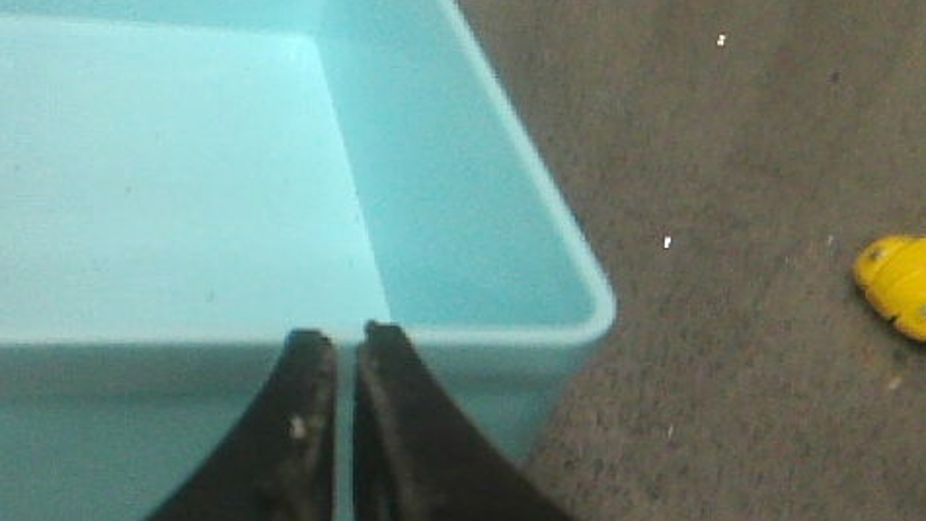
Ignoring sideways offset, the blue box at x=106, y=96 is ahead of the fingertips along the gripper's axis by 30 cm.
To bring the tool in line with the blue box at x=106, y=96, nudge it left.
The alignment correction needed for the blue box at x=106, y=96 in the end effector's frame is 10 cm left and 4 cm down.
